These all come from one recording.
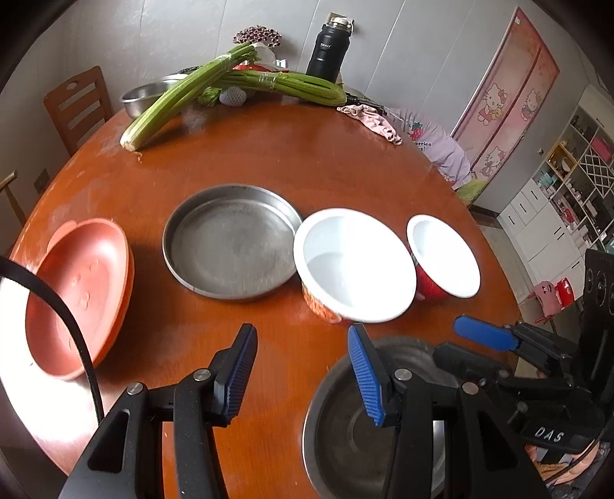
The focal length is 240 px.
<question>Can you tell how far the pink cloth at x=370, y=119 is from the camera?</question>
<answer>51.4 cm</answer>
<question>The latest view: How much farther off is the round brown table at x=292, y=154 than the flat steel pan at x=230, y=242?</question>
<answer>12.4 cm</answer>
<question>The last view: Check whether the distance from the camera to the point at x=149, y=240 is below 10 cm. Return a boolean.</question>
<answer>false</answer>
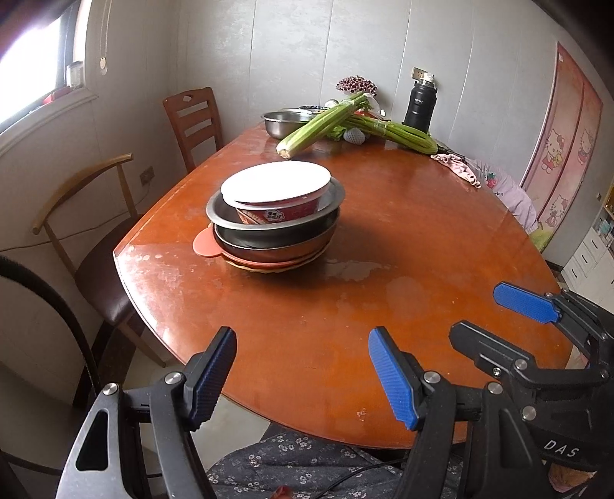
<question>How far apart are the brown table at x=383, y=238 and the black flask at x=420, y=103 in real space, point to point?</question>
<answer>70.9 cm</answer>
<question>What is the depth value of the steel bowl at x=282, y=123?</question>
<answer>52.3 cm</answer>
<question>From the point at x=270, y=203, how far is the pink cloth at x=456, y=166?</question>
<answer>71.5 cm</answer>
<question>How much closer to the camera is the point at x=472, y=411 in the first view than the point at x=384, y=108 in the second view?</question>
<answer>95.9 cm</answer>
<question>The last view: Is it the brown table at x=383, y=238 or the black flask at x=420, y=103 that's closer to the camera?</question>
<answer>the brown table</answer>
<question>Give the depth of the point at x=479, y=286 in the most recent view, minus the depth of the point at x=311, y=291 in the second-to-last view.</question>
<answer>10.9 cm</answer>
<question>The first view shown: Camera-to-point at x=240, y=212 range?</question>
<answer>25.0 cm</answer>
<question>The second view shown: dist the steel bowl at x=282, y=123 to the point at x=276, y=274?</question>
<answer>46.9 cm</answer>
